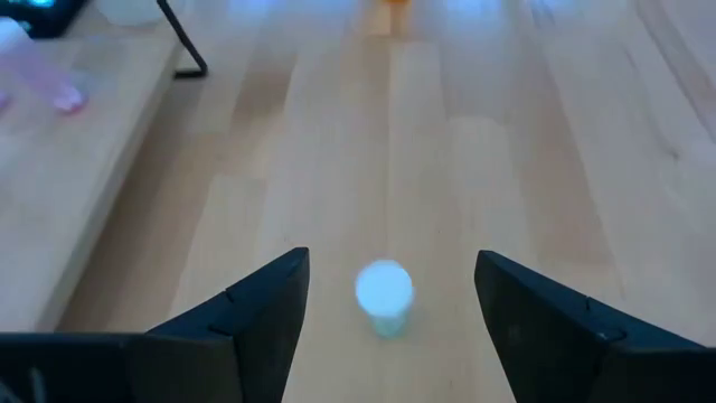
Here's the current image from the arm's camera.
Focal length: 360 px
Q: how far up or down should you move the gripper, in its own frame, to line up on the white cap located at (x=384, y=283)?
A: 1.4 inches down.
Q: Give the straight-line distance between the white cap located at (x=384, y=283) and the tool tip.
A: 2.3 inches.
